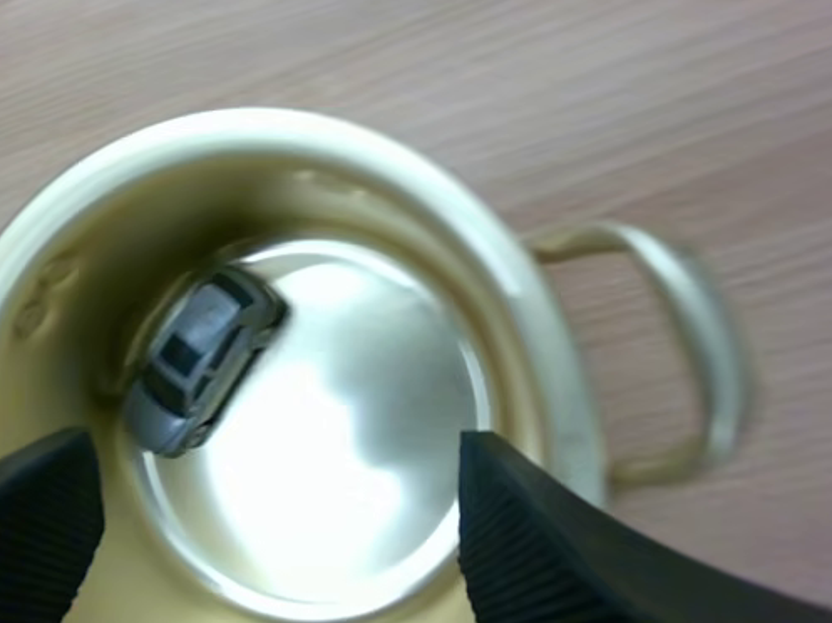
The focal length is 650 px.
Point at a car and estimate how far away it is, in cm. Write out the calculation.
Position in the image: (203, 354)
Edges: (139, 446), (254, 275)
Span in pixels = sqrt((254 - 139)**2 + (446 - 275)**2) = 206 px
True span ~ 6.8 cm
Distance = focal length * true span / span in pixels = 650 * 6.8 / 206 = 21.5 cm
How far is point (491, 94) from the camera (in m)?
0.211
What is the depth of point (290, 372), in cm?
21.7
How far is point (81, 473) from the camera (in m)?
0.109
